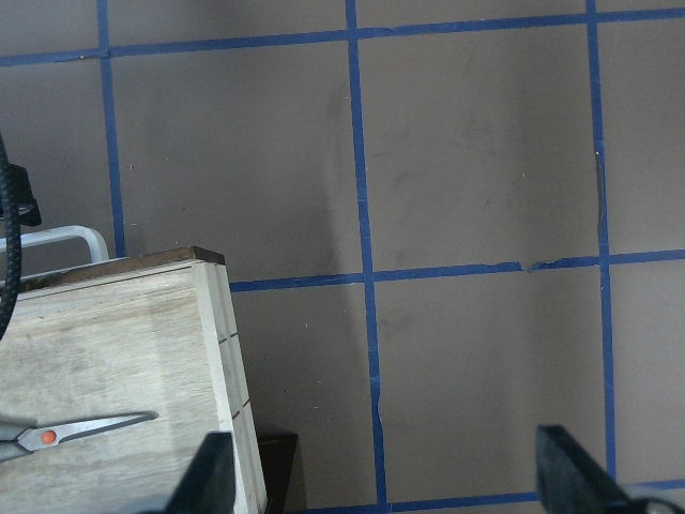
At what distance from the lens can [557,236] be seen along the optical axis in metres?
0.49

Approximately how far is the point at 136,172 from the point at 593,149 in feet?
1.48

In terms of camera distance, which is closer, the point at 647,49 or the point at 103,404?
the point at 103,404

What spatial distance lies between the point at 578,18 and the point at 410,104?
0.18 meters

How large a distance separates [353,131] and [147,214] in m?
0.22

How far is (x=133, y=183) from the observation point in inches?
19.15

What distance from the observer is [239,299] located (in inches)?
19.42

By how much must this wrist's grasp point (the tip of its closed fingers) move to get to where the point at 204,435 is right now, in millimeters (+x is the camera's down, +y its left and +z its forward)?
(76, 118, 217)

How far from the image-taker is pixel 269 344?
496mm

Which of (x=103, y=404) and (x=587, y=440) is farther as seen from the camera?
(x=587, y=440)

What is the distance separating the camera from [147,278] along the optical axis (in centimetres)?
35.1

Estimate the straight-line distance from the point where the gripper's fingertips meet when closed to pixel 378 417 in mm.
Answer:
357

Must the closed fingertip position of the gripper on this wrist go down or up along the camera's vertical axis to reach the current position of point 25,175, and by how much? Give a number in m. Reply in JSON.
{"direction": "up", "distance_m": 0.114}

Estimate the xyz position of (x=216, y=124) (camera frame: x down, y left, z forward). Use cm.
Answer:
(-13.1, 12.4, 48.5)

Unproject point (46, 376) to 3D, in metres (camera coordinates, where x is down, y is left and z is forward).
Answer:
(0.090, 0.229, 0.382)

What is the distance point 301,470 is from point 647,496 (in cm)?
35.7

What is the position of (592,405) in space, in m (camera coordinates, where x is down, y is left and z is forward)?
(0.148, -0.252, 0.504)

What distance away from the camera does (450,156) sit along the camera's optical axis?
49.0 centimetres

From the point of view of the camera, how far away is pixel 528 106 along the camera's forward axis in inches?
19.21

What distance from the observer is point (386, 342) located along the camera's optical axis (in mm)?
498

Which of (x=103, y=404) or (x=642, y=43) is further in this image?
(x=642, y=43)

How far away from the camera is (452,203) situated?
1.614ft

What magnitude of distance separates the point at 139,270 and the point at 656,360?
494mm

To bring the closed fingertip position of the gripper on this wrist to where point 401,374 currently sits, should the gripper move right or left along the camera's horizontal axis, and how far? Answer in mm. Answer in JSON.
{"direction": "right", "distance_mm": 46}

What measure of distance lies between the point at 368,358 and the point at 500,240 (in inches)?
6.93
